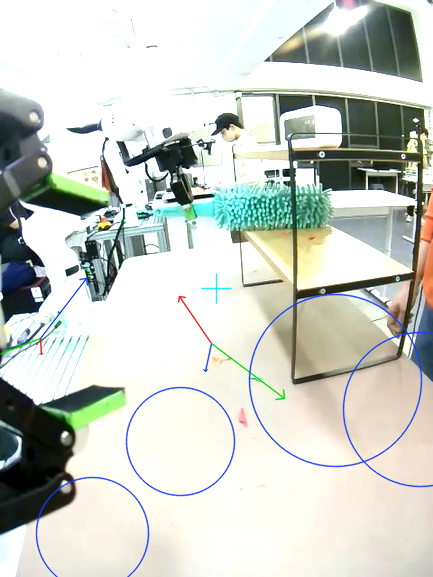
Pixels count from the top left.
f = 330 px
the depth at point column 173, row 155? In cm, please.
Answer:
65.8 cm.
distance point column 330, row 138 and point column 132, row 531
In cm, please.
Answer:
59.3 cm.
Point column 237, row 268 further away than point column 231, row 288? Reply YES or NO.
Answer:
YES.
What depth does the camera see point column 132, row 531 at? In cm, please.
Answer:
27.6 cm.
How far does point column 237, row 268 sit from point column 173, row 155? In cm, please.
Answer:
42.3 cm.
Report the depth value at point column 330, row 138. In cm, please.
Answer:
44.6 cm.
